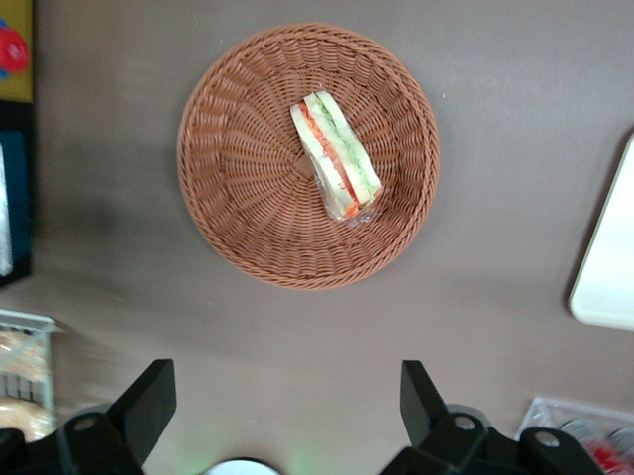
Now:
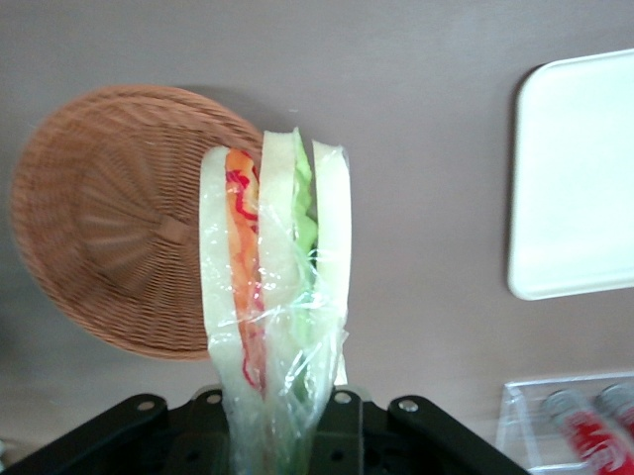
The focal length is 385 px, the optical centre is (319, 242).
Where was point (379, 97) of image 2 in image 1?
[518, 105]
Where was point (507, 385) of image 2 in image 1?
[536, 400]
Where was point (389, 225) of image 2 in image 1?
[486, 218]
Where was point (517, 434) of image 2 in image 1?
hidden
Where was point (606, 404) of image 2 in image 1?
[619, 442]
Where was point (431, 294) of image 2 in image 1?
[499, 292]
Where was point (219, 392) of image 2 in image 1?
on the gripper
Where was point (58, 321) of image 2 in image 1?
[161, 221]
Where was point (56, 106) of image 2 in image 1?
[251, 31]
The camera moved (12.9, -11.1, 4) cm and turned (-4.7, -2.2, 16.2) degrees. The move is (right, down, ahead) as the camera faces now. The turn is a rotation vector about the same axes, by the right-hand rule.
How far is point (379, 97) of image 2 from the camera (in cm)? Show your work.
In image 1: (518, 105)
Lens distortion: small
Without the rotation = (518, 105) rotated by (4.7, 2.2, -16.2) degrees = (491, 9)
Shift in x = 491 - 379 = 112 px
Pixels from centre = 491 - 319 = 172 px
Depth = (focal length * move right - pixels from centre * move ahead) / shift = (385 * 12.9 - 172 * 4) / 112 = (4966.5 - 688) / 112 = 4278.5 / 112 = 38.2 cm
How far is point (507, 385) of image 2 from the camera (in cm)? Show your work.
In image 1: (536, 400)
Lens distortion: small
Without the rotation = (536, 400) rotated by (4.7, 2.2, -16.2) degrees = (582, 300)
Shift in y = 300 - 385 = -85 px
Pixels from centre = 300 - 242 = 58 px
Depth = (focal length * move down - pixels from centre * move ahead) / shift = (385 * (-11.1) - 58 * 4) / (-85) = (-4273.5 - 232) / (-85) = -4505.5 / (-85) = 53.0 cm
